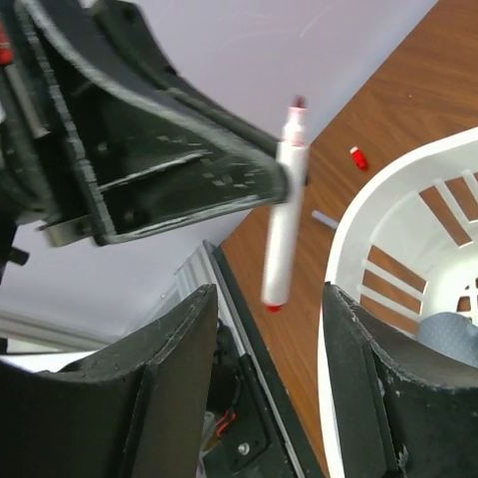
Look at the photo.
Q: What forward distance along the tool axis separates the fingertips from the basket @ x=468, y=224 in m? Leave out the unit.
A: 0.156
Q: Which side would I find the basket on relative to my fingers, left or right?
A: right
